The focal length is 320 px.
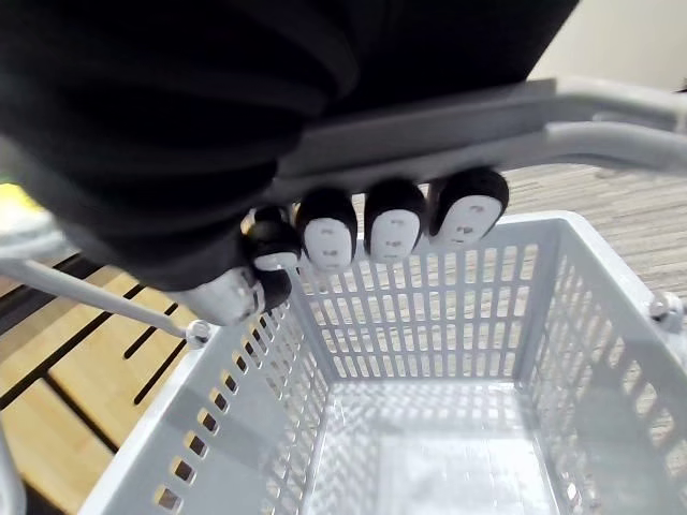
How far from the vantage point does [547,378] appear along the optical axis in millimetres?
258

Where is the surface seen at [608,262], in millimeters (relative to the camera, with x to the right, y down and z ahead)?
(142, -4, 168)

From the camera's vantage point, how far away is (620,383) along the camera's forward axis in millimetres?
142

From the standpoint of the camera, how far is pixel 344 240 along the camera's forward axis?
0.279 ft

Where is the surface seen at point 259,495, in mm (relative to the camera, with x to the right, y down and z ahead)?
(-56, 167, 240)

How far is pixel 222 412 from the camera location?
0.672 ft

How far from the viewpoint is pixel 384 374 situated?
14.00 inches

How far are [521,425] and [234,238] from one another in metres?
0.32

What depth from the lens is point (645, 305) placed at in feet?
0.44

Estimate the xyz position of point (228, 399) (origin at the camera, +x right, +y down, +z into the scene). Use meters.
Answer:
(-0.070, 0.084, 0.210)

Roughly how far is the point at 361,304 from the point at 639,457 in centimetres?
22.7

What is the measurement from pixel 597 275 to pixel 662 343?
6.1 centimetres

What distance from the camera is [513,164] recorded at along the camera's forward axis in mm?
72

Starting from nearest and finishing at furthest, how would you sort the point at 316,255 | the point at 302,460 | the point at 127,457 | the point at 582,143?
the point at 582,143, the point at 316,255, the point at 127,457, the point at 302,460

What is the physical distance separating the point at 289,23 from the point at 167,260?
0.04 meters

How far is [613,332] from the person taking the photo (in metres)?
0.15

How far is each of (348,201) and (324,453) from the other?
1.032 feet

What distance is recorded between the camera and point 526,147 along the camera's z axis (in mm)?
68

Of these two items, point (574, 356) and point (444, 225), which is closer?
point (444, 225)

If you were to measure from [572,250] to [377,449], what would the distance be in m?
0.24

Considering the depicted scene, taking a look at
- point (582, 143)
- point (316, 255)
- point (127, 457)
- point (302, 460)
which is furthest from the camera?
point (302, 460)

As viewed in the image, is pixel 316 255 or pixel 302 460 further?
pixel 302 460

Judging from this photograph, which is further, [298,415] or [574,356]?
[298,415]
